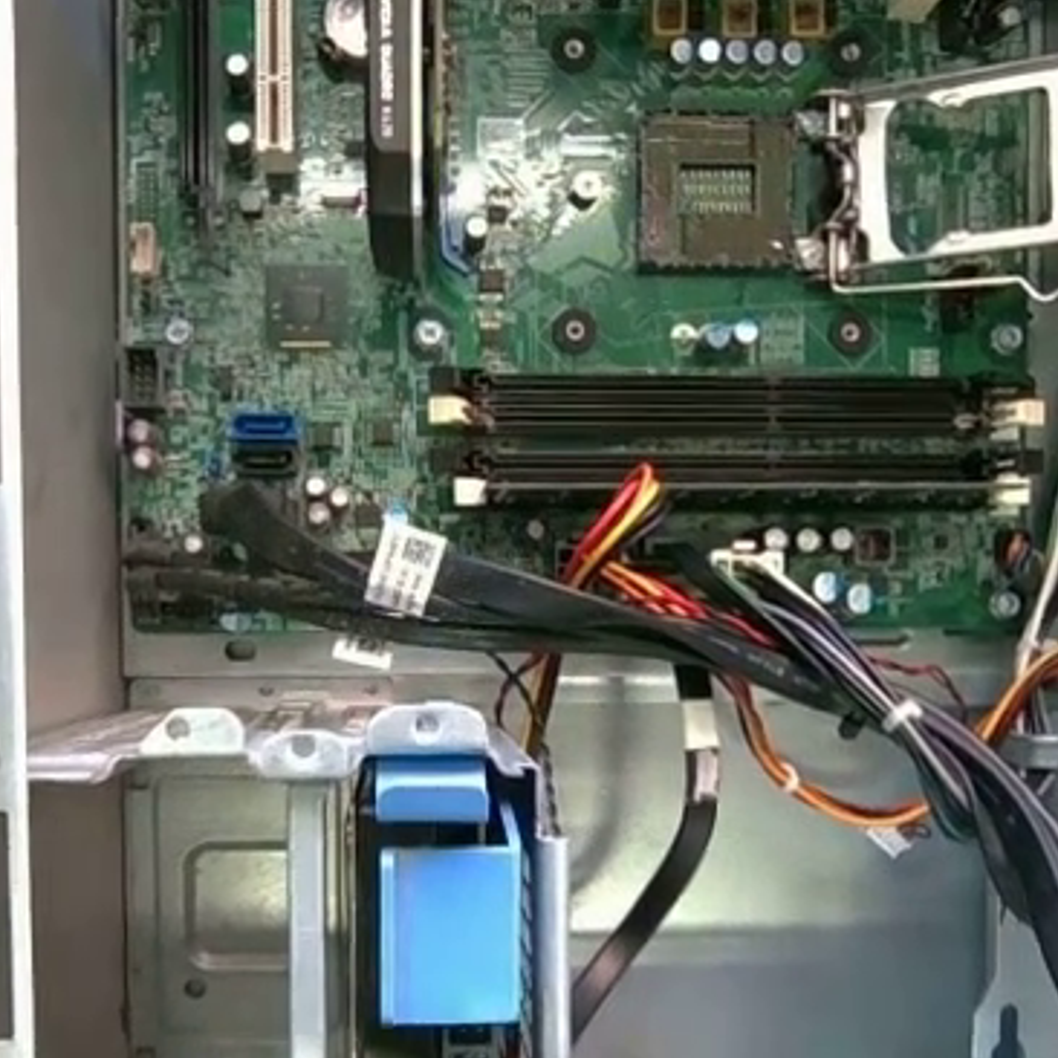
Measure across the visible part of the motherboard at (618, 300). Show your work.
Real size ≈ 24.1 cm
Endpoints: (125, 300), (1027, 300)
Apparent size = 1027 - 125 = 902 px
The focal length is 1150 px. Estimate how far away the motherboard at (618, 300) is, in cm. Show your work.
Distance from the camera = focal length * real size / apparent size = 1150 * 24.1 / 902 = 30.7 cm
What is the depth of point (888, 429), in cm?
30.3
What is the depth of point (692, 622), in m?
0.252
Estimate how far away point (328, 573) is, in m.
0.242
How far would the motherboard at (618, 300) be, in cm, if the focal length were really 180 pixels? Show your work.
Distance from the camera = focal length * real size / apparent size = 180 * 24.1 / 902 = 4.8 cm
